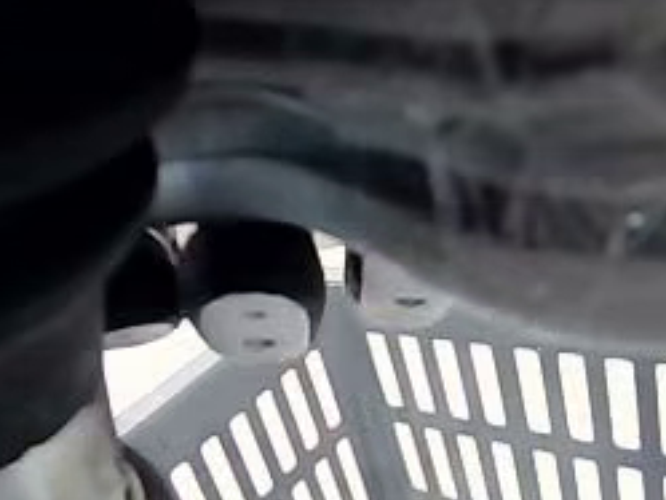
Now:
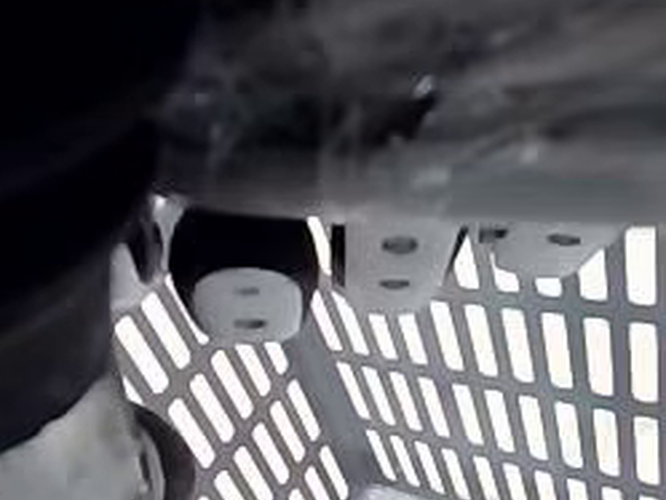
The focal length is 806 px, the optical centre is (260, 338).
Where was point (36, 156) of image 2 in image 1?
on the gripper
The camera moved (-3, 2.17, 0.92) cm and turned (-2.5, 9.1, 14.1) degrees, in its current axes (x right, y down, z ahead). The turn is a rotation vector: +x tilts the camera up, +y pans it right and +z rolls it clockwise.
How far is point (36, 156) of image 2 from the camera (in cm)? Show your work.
Same point in image 1: it moves with the camera, so can't triangulate
Depth ≈ 5.9 cm
